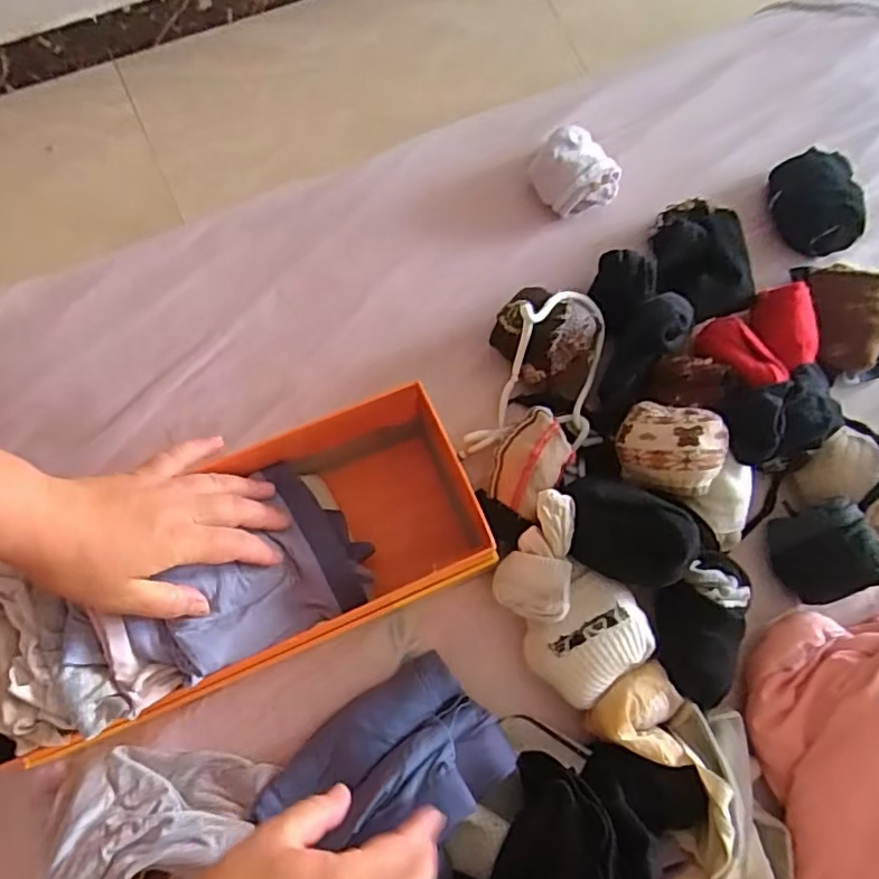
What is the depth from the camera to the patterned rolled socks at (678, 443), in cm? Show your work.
Opposite edges: (614, 448), (729, 448)
Real size parallel to the image plane ≈ 8.7 cm
Apparent size = 729 − 614 = 115 px
Focal length ≈ 640 px
Depth = focal length × real size / apparent size = 640 × 8.7 / 115 = 48.4 cm
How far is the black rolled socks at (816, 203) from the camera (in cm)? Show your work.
Opposite edges: (813, 147), (813, 259)
Real size parallel to the image plane ≈ 10.1 cm
Apparent size = 259 − 147 = 112 px
Depth = focal length × real size / apparent size = 640 × 10.1 / 112 = 57.7 cm
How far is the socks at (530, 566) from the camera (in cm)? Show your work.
Opposite edges: (548, 489), (537, 623)
Real size parallel to the image plane ≈ 9.9 cm
Apparent size = √((548 − 537)² + (623 − 489)²) = 134 px
Depth = focal length × real size / apparent size = 640 × 9.9 / 134 = 47.3 cm
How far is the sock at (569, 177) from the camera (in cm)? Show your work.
Opposite edges: (544, 138), (605, 205)
Real size parallel to the image plane ≈ 8.1 cm
Apparent size = √((605 − 544)² + (205 − 138)²) = 91 px
Depth = focal length × real size / apparent size = 640 × 8.1 / 91 = 57.0 cm
